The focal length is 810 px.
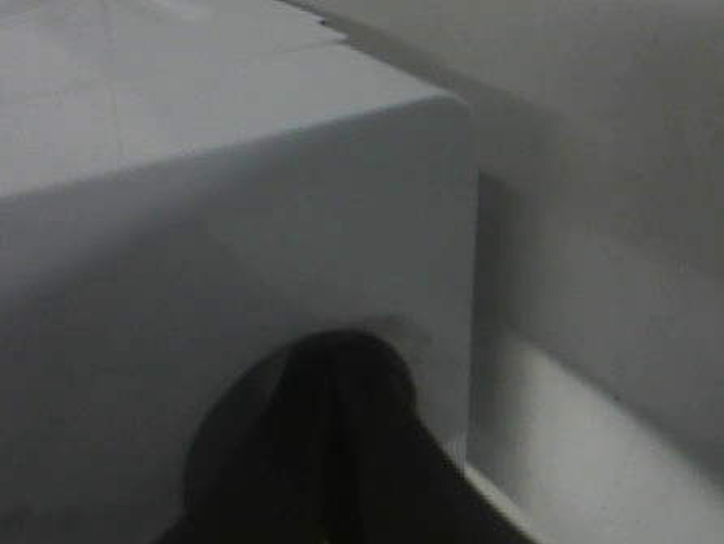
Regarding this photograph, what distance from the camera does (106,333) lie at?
0.09 m

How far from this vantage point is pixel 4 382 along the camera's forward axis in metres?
0.08

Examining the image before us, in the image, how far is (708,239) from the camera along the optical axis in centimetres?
10.0

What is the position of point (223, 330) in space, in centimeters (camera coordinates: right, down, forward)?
(-1.6, 0.7, 9.4)

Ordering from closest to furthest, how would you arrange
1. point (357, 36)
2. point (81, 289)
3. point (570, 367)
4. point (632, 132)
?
point (81, 289) → point (632, 132) → point (570, 367) → point (357, 36)

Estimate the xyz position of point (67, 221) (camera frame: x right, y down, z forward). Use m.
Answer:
(-0.029, -0.005, 0.079)

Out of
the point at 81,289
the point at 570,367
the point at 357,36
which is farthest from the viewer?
the point at 357,36

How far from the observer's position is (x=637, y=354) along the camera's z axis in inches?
4.54

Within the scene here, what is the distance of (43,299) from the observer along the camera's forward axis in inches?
3.18

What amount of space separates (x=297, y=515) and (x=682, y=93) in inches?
2.54

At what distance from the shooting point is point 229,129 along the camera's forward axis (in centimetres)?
9.0

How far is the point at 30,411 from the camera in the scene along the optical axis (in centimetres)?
8.5

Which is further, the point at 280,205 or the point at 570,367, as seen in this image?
the point at 570,367

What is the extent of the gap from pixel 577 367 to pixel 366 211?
0.157 feet

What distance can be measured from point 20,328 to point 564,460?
9.1cm

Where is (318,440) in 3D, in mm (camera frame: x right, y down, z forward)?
(-5, 19, 94)

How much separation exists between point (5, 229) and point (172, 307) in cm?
2.0

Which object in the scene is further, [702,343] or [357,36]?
[357,36]

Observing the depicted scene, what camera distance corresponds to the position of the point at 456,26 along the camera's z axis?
128 mm

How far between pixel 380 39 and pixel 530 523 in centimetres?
9.1

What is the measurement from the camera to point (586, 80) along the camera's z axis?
0.11 meters

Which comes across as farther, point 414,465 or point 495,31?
point 495,31
